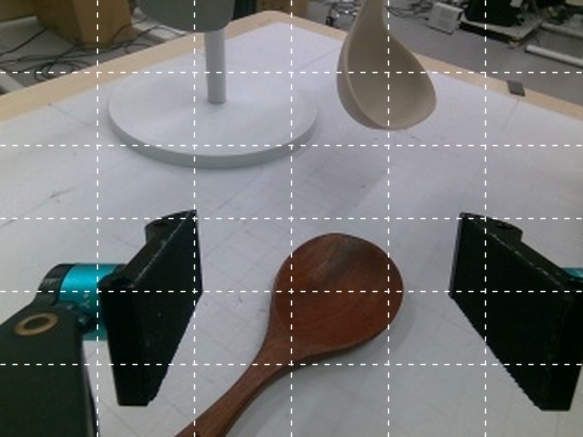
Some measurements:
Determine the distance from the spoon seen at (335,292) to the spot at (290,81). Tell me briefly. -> Straight line: 0.293 m.
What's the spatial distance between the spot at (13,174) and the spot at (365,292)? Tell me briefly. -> ~0.284 m
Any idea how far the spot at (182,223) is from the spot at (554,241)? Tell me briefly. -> Just about 0.329 m.
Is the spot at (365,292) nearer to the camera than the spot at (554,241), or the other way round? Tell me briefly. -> The spot at (365,292) is the nearer one.
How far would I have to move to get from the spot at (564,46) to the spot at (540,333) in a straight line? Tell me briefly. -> My estimate is 3.651 m.
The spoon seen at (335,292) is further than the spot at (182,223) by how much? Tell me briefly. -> Close to 0.155 m.
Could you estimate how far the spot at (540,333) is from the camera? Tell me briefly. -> Roughly 0.074 m from the viewpoint.
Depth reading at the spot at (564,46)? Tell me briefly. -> 2.885 m or so.
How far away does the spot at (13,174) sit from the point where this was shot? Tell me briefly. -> Maybe 0.308 m.
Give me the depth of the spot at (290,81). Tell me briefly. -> Around 0.455 m.
